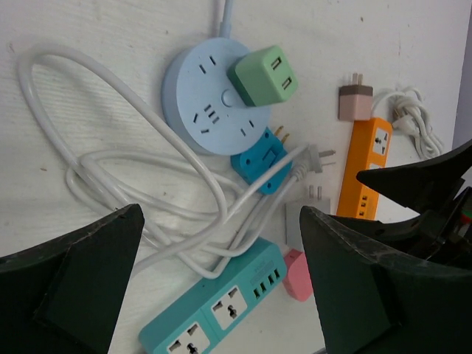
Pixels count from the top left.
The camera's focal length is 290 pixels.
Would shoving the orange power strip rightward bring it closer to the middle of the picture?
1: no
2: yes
1
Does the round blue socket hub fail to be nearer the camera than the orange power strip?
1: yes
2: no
2
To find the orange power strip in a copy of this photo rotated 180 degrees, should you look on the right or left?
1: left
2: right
1
